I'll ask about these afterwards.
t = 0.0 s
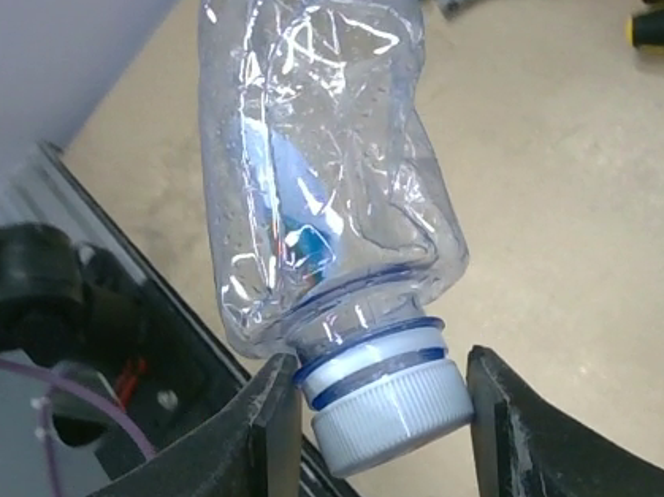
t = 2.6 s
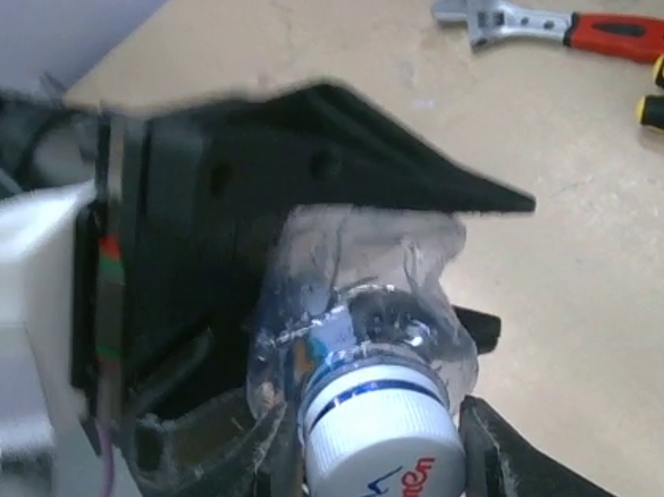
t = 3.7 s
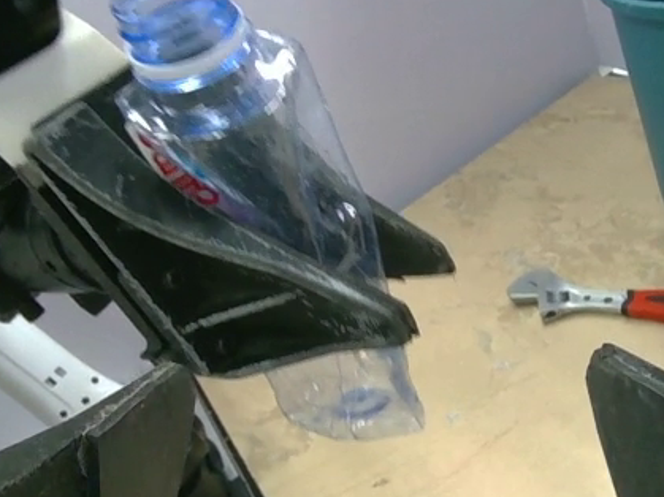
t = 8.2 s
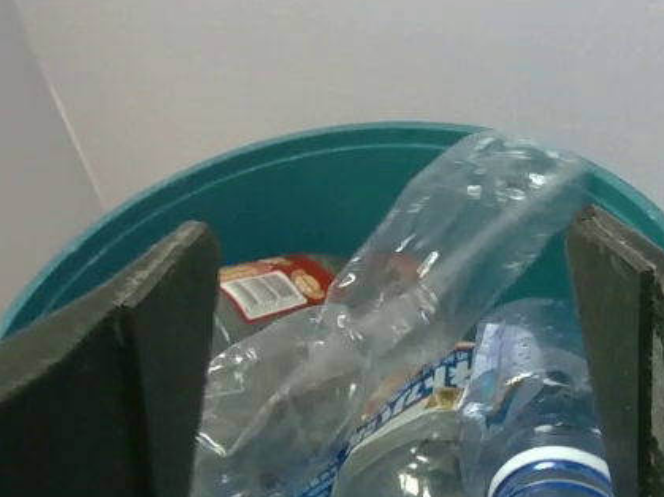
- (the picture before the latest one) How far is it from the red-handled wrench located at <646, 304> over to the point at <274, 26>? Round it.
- about 50 centimetres
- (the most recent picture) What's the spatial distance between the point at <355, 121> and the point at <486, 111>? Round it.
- about 8 centimetres
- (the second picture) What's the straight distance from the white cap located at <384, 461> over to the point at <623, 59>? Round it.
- about 50 centimetres
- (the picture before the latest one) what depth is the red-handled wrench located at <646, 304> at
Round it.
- about 55 centimetres
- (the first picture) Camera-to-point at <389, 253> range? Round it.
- about 16 centimetres
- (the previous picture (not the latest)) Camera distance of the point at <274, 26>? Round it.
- about 79 centimetres
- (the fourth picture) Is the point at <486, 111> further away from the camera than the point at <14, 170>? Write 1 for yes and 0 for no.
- 0
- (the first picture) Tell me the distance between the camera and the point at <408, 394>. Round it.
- about 15 centimetres
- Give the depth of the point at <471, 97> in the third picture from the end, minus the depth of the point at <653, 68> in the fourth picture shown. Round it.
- 26 centimetres
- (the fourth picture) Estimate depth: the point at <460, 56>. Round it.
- about 35 centimetres
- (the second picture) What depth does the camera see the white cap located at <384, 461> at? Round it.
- about 12 centimetres
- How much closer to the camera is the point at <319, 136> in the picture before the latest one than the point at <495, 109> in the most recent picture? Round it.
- 15 centimetres
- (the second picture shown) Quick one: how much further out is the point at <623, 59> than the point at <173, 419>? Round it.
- about 36 centimetres
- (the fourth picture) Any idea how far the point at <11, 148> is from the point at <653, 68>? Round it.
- about 49 centimetres
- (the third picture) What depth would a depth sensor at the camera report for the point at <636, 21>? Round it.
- about 46 centimetres
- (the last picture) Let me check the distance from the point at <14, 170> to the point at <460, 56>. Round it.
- about 40 centimetres
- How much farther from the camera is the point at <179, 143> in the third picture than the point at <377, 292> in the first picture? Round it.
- 3 centimetres
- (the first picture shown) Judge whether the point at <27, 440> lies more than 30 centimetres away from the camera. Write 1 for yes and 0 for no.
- 1
